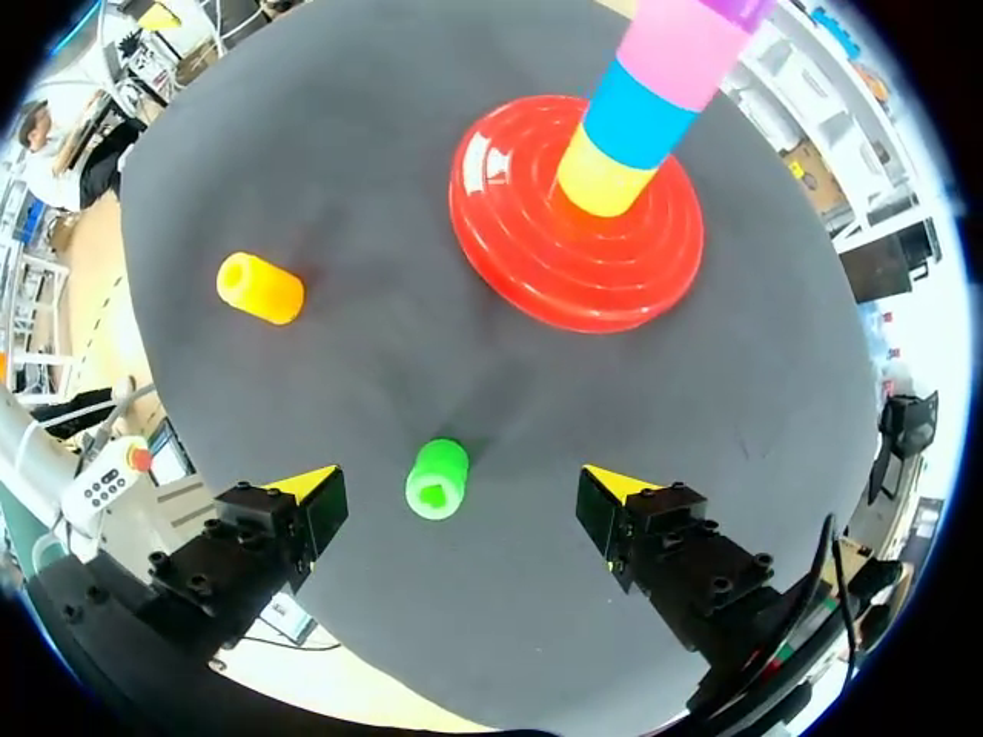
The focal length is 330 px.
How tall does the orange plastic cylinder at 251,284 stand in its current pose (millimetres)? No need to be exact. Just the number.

53

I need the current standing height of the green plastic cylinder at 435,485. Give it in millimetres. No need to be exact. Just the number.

54

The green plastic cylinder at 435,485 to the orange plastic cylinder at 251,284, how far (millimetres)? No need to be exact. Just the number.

131

